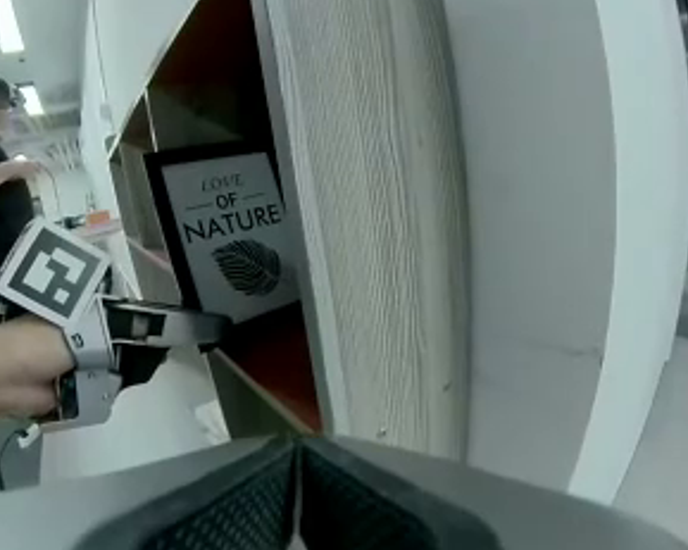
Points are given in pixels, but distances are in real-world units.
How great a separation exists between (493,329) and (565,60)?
0.591 ft

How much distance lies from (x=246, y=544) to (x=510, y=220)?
22.2 cm

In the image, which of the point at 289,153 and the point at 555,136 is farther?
the point at 555,136

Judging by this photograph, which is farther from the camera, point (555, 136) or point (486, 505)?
point (555, 136)

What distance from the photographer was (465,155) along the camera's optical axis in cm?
23.2

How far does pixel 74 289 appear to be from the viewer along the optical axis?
0.727 ft

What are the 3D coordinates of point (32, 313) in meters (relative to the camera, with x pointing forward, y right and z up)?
(0.212, -0.232, -0.032)

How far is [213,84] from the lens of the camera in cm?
34.4

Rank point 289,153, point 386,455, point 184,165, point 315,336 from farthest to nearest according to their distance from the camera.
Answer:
point 184,165
point 315,336
point 289,153
point 386,455

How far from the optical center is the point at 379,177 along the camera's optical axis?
0.603ft

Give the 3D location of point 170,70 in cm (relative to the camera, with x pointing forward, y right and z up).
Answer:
(27.8, -15.7, 19.0)

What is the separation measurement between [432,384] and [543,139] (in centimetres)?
17.2

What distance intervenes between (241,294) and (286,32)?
0.27 meters

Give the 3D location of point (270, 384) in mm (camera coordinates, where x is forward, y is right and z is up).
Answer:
(273, -56, -87)

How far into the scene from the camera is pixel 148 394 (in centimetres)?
75.7

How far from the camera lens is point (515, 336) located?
246 mm

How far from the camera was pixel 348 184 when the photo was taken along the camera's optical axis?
172 millimetres

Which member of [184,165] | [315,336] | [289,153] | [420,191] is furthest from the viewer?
[184,165]

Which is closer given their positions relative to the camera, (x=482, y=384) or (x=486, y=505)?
(x=486, y=505)

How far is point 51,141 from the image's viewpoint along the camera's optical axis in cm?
322.5

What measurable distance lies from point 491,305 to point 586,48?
0.566 feet

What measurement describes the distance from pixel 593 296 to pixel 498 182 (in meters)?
0.09

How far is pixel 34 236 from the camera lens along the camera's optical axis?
0.671ft
